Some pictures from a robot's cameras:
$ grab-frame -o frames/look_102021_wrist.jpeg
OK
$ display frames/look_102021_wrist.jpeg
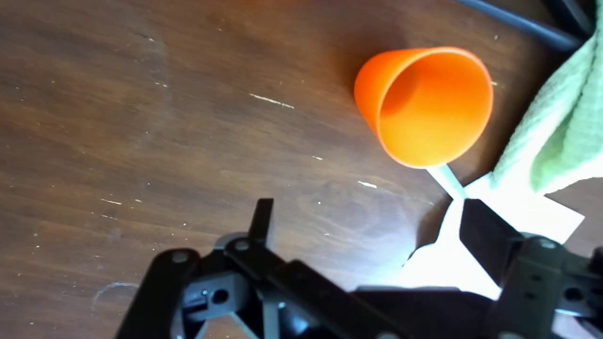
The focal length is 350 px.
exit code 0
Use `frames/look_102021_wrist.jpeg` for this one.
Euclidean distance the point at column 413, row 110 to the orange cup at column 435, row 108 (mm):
19
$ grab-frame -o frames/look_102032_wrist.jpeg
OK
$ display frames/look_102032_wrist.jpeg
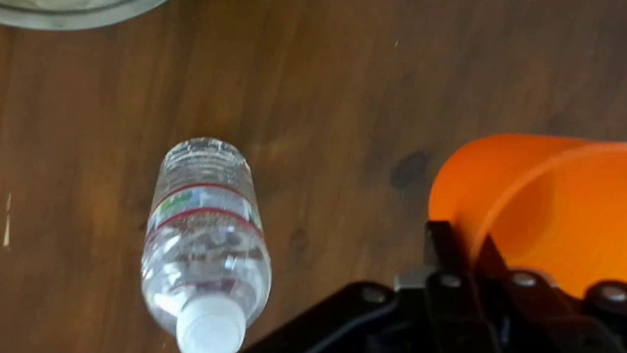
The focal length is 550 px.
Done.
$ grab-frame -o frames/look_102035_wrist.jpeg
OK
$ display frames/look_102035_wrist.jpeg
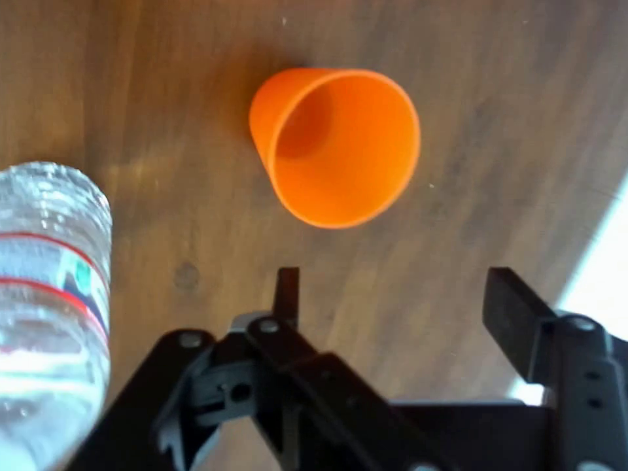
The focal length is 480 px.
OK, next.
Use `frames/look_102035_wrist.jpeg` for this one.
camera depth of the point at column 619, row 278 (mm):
535
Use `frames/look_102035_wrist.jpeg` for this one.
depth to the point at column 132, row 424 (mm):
86
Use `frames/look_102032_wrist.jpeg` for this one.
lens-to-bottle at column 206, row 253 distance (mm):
264
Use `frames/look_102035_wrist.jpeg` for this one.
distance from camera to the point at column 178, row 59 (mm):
272
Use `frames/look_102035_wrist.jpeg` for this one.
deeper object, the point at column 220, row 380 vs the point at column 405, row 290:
point at column 405, row 290
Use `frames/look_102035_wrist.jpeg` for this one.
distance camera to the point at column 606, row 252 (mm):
508
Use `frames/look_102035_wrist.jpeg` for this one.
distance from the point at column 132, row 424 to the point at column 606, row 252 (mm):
541
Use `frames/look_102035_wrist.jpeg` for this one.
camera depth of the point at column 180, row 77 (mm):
277
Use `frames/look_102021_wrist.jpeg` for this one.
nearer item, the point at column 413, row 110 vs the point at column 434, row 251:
point at column 413, row 110
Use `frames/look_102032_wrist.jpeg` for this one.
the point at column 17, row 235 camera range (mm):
411
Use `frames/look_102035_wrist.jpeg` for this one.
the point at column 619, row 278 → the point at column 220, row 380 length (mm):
555
